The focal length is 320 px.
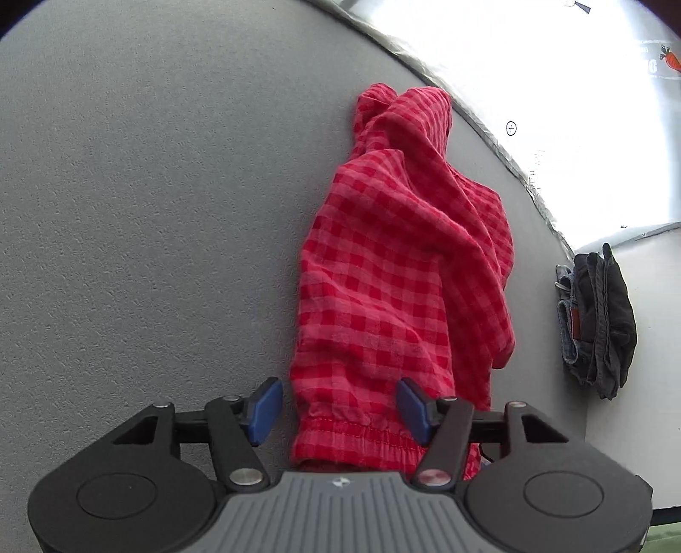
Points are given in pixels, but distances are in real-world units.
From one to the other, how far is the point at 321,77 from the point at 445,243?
222mm

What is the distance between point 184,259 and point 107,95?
0.451 feet

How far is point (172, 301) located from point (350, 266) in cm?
9.7

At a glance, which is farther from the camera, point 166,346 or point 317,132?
point 317,132

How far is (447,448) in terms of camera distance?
0.071 m

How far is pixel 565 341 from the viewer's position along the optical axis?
1.694 ft

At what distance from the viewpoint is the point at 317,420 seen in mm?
144

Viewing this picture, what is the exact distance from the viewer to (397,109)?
0.654 ft

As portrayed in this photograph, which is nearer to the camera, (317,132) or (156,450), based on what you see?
(156,450)

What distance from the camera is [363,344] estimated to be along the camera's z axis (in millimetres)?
153

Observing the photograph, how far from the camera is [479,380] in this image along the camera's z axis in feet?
0.619

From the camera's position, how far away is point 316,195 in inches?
8.56

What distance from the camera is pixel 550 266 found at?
22.31 inches

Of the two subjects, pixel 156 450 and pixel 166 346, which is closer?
pixel 156 450

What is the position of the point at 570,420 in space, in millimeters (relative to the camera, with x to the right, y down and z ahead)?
(484, 231, 508)

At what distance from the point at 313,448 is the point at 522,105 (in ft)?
2.001

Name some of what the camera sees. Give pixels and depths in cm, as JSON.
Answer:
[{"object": "elastic waistband", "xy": [353, 434], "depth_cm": 14.4}, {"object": "grey table", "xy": [149, 213], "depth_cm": 14.6}, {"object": "red gingham shorts", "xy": [396, 272], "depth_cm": 18.0}]

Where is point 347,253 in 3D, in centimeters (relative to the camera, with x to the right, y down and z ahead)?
(0.5, -3.2, 17.5)
